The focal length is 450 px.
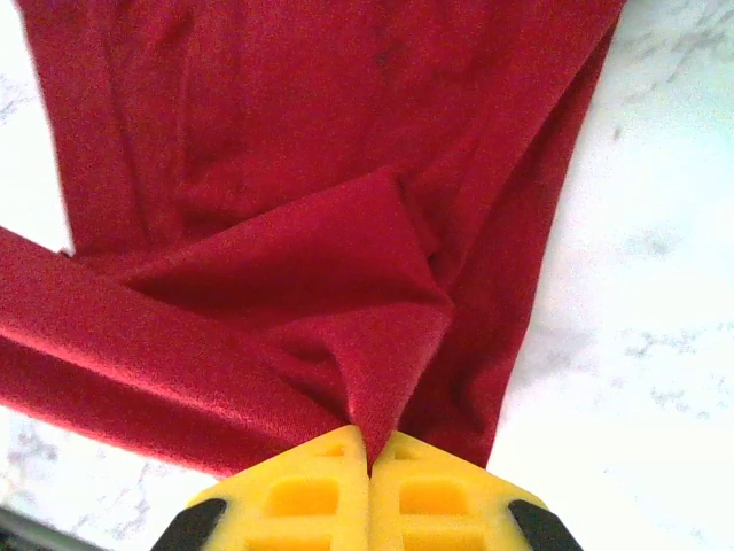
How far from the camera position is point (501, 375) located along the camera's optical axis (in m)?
0.197

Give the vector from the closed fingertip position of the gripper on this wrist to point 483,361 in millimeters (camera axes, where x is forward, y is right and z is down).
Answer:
(105, 51, 0)

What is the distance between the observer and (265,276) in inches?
6.93

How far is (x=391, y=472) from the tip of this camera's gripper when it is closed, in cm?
2.2

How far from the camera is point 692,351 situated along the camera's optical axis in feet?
0.566

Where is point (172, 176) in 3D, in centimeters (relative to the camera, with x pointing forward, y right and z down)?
(25.8, -11.2, -5.9)

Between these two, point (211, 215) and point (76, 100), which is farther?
point (76, 100)

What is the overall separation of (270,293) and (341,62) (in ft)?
0.363

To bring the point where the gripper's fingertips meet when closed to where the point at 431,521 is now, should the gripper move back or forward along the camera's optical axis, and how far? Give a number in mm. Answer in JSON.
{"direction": "back", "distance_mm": 34}

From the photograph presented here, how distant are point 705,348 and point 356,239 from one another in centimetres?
14.1

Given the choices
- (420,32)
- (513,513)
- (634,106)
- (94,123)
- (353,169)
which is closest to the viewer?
(513,513)

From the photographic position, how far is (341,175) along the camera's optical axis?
0.706ft

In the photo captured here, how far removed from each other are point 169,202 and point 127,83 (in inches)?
2.95

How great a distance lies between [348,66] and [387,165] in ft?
0.160

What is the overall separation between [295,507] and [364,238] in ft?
0.407

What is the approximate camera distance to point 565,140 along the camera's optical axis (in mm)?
173

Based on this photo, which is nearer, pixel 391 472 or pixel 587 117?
pixel 391 472

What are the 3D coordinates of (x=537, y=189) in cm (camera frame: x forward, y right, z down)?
(18.2, 6.9, -3.6)

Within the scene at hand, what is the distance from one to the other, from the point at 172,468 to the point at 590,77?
33.8 cm

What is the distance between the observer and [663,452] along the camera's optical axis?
0.601 feet

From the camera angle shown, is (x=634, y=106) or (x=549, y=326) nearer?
(x=634, y=106)

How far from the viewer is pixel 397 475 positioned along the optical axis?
71mm

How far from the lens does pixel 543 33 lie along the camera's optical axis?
16.5 centimetres

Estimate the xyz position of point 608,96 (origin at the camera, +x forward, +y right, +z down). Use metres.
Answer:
(0.168, 0.091, -0.068)

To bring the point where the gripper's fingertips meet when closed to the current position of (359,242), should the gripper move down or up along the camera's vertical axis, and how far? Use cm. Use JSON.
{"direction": "up", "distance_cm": 5.1}

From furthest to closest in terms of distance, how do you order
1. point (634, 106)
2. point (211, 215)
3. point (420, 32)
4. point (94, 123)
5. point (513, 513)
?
point (94, 123), point (211, 215), point (420, 32), point (634, 106), point (513, 513)

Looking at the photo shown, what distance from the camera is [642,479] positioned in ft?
0.618
